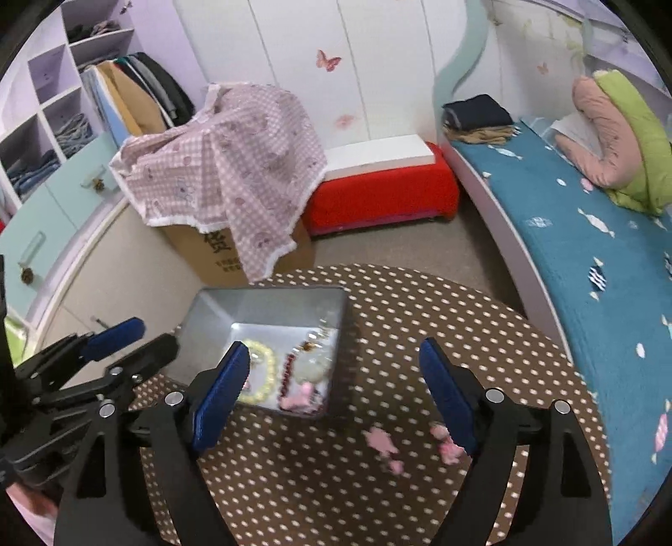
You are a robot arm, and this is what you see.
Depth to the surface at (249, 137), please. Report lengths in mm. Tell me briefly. Looking through the camera, the surface at (249, 137) is about 739 mm away.
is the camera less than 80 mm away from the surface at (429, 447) No
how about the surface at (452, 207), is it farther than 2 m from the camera No
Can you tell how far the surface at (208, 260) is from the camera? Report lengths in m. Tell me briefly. The range from the camera to the surface at (208, 260) is 1.005 m.
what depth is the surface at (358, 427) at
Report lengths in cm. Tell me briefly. Along the camera's viewing axis, the surface at (358, 427) is 18.1 cm out.
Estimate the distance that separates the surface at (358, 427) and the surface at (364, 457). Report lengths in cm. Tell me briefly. Measured point to point, the surface at (358, 427) and the surface at (364, 457) are 2.6 cm apart.
